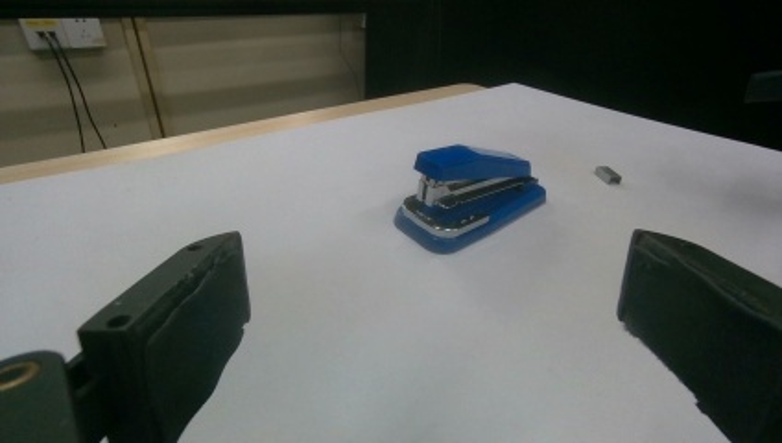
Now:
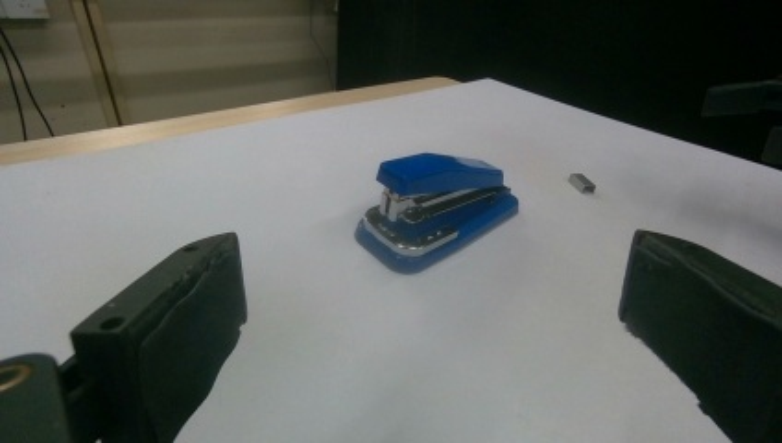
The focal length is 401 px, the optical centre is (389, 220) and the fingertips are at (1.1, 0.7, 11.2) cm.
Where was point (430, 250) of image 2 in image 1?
[464, 232]
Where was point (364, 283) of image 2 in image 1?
[403, 262]
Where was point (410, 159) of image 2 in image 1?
[444, 150]
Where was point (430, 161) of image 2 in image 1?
[462, 152]
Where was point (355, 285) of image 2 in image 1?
[395, 263]
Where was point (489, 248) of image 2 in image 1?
[519, 232]
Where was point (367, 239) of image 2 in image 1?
[406, 223]
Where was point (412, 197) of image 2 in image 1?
[447, 184]
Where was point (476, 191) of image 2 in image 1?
[506, 180]
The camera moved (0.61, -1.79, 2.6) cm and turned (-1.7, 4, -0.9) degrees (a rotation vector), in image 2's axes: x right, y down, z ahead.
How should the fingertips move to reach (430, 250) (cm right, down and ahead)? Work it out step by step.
Match in image 1: (464, 232)
Lens distortion: small
Without the rotation = (464, 232) rotated by (1.7, -4, 0.9) degrees = (435, 221)
Disparity in y = 221 − 250 = -29 px
Pixels from centre = 221 − 220 = 1 px
Depth = (focal length × move down − pixels from centre × move ahead) ÷ disparity = (401 × (-1.79) − 1 × 2.6) ÷ (-29) = (-717.79 − 2.6) ÷ (-29) = -720.39 ÷ (-29) = 24.8 cm
Right of the camera = (x − centre x) × depth ÷ focal length = (430 − 389) × 24.8 ÷ 401 = 2.5 cm
Down from the camera = (y − centre y) × depth ÷ focal length = (250 − 220) × 24.8 ÷ 401 = 1.9 cm
From the fingertips = (right, down, depth) − fingertips = (2.5, 1.9, 24.8) − (1.1, 0.7, 11.2) = (1.4, 1.2, 13.6) cm
Is that point where the fingertips would close? no
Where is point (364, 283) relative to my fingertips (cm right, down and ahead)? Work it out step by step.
Match in image 1: (403, 262)
Lens distortion: small
Without the rotation = (403, 262) rotated by (1.7, -4, 0.9) degrees = (374, 250)
Disparity in y = 250 − 283 = -33 px
Pixels from centre = 250 − 220 = 30 px
Depth = (focal length × move down − pixels from centre × move ahead) ÷ disparity = (401 × (-1.79) − 30 × 2.6) ÷ (-33) = (-717.79 − 78) ÷ (-33) = -795.79 ÷ (-33) = 24.1 cm
Right of the camera = (x − centre x) × depth ÷ focal length = (364 − 389) × 24.1 ÷ 401 = -1.5 cm
Down from the camera = (y − centre y) × depth ÷ focal length = (283 − 220) × 24.1 ÷ 401 = 3.8 cm
From the fingertips = (right, down, depth) − fingertips = (-1.5, 3.8, 24.1) − (1.1, 0.7, 11.2) = (-2.6, 3.1, 12.9) cm
Is that point where the fingertips would close? no
